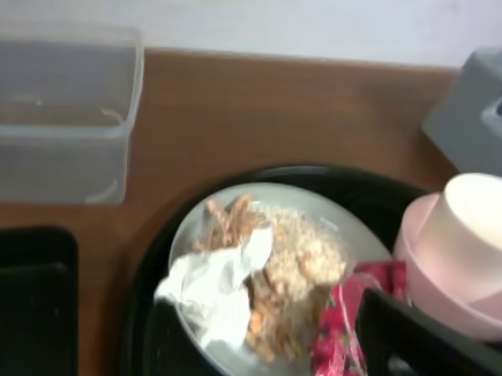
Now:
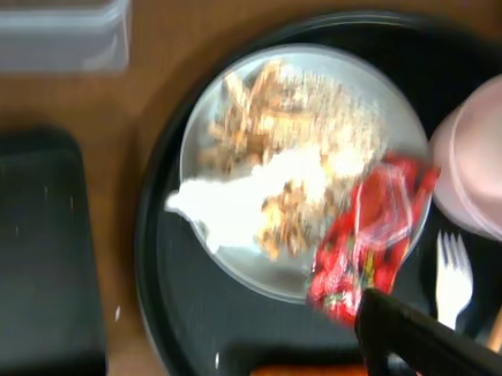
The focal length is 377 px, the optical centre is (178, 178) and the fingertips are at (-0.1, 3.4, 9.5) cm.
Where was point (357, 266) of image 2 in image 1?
[358, 362]
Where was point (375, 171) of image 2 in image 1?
[351, 278]
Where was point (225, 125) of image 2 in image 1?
[208, 243]
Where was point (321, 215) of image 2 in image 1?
[309, 321]
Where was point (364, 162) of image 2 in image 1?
[338, 272]
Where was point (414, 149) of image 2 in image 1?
[381, 260]
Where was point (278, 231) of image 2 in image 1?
[270, 336]
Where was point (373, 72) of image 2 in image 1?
[328, 201]
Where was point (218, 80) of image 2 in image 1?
[201, 204]
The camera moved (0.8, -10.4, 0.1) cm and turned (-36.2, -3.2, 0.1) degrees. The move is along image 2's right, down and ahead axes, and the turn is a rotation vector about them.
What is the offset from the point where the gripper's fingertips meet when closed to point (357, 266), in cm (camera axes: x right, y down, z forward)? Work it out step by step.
Match in image 1: (358, 362)
Lens distortion: small
Corrected for the turn = (358, 362) rotated by (36.2, 3.2, -0.1) degrees = (368, 111)
Shift in y = 111 - 266 = -155 px
Pixels from centre = 111 - 178 = -67 px
Depth = (focal length * move down - pixels from centre * move ahead) / shift = (377 * (-10.4) - (-67) * 0.1) / (-155) = (-3920.8 - (-6.7)) / (-155) = -3914.1 / (-155) = 25.3 cm
Right of the camera = (x - centre x) * depth / focal length = (357 - 178) * 25.3 / 377 = 12.0 cm
Down from the camera = (y - centre y) * depth / focal length = (266 - 178) * 25.3 / 377 = 5.9 cm
From the fingertips = (right, down, depth) - fingertips = (12.0, 5.9, 25.3) - (-0.1, 3.4, 9.5) = (12.1, 2.5, 15.8) cm
Would closing now pinch that exact spot? no
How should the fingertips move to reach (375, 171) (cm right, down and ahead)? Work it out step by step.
Match in image 1: (351, 278)
Lens distortion: small
Corrected for the turn = (351, 278) rotated by (36.2, 3.2, -0.1) degrees = (385, 30)
Shift in y = 30 - 171 = -141 px
Pixels from centre = 30 - 178 = -148 px
Depth = (focal length * move down - pixels from centre * move ahead) / shift = (377 * (-10.4) - (-148) * 0.1) / (-141) = (-3920.8 - (-14.8)) / (-141) = -3906 / (-141) = 27.7 cm
Right of the camera = (x - centre x) * depth / focal length = (375 - 178) * 27.7 / 377 = 14.5 cm
Down from the camera = (y - centre y) * depth / focal length = (171 - 178) * 27.7 / 377 = -0.5 cm
From the fingertips = (right, down, depth) - fingertips = (14.5, -0.5, 27.7) - (-0.1, 3.4, 9.5) = (14.6, -3.9, 18.2) cm
Would closing now pinch that exact spot? no
